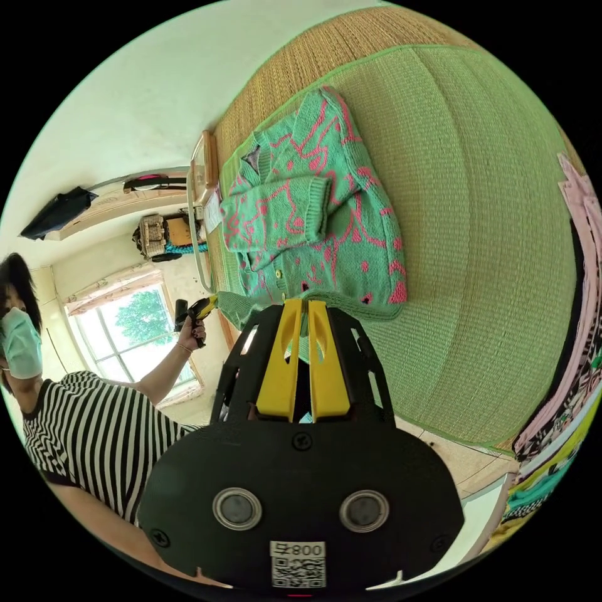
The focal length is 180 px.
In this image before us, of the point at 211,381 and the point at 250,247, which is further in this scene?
the point at 211,381

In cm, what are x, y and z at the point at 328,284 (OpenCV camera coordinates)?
(5.3, -4.6, 37.4)

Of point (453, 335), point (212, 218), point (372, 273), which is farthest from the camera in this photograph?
point (212, 218)

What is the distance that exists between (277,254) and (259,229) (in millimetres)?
102

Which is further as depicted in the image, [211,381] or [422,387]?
[211,381]

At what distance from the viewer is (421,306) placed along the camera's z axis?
0.25m

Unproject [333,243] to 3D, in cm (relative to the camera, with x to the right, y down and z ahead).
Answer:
(5.9, -12.4, 33.7)

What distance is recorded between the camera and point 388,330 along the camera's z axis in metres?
0.30

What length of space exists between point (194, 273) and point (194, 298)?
0.53 meters

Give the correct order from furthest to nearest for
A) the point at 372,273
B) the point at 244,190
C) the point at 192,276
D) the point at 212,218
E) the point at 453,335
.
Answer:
the point at 192,276
the point at 212,218
the point at 244,190
the point at 372,273
the point at 453,335

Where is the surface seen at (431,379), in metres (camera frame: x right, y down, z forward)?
(0.231, 0.132, 0.251)

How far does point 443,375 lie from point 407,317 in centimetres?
12.5

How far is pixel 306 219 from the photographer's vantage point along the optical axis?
326 millimetres

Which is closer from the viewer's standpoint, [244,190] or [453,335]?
[453,335]

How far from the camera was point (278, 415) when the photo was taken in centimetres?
5.9

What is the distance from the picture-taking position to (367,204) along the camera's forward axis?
25.0 centimetres

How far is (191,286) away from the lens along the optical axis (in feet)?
10.53

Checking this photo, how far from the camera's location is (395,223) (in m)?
0.23

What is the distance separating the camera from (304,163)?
0.31m

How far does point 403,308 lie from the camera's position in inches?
10.74

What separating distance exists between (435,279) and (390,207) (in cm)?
13.0

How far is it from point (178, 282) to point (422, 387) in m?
3.92

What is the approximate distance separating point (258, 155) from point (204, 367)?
14.688 ft
